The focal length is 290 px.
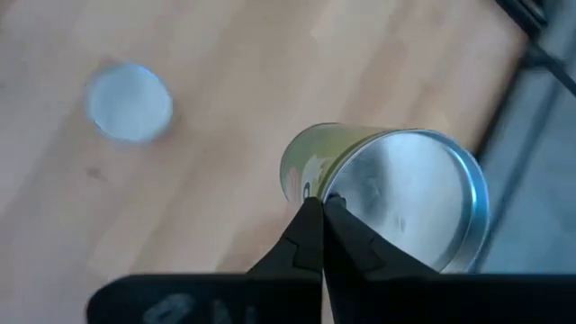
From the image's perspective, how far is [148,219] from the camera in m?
0.351

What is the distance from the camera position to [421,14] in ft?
1.454

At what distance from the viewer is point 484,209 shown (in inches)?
5.09

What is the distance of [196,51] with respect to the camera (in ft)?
1.155

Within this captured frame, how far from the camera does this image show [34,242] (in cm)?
31.8

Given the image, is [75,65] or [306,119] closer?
[75,65]

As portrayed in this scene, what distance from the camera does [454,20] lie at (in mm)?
462

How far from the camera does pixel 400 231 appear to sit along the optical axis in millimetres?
132

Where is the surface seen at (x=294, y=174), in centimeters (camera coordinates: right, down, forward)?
(0.4, 0.7, 15.9)

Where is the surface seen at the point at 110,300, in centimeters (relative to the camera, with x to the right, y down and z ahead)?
(-2.1, 1.7, 3.5)

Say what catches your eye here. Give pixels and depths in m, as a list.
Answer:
- green can (387,202): 0.131 m

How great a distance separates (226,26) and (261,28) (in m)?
0.044

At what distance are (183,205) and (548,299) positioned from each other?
1.203 ft

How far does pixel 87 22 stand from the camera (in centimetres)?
31.6

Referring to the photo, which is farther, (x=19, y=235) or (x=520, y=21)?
(x=520, y=21)

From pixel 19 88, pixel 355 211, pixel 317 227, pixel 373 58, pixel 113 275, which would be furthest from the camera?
pixel 373 58

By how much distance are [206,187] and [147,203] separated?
71mm

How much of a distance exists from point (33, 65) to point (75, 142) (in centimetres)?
8.8
